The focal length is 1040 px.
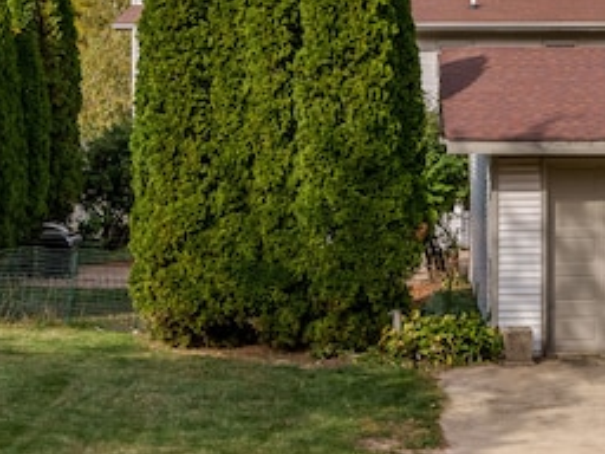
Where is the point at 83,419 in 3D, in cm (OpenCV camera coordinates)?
(-167, 149, 869)

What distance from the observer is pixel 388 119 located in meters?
11.4

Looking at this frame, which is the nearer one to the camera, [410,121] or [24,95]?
[410,121]

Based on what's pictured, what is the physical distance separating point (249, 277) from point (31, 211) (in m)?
12.6

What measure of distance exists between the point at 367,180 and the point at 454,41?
47.6 feet

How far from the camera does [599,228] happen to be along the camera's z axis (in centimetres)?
1137

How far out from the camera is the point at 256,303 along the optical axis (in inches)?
463

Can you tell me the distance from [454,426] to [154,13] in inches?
239

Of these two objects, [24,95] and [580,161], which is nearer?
[580,161]

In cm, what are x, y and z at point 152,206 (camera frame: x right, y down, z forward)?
(-163, -24, 1206)

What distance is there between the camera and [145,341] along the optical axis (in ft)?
41.5

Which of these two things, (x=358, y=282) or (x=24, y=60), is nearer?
(x=358, y=282)

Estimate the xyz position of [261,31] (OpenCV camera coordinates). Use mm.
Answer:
(-450, -2170, 11693)

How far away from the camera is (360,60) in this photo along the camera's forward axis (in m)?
11.5

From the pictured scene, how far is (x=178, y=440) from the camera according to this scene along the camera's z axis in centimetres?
798

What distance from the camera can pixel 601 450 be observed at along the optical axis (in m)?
7.34

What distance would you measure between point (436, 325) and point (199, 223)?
284cm

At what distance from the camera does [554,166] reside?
11.4 m

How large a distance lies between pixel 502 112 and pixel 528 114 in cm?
32

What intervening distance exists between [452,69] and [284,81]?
9.88 feet

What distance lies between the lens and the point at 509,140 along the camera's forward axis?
35.7 ft
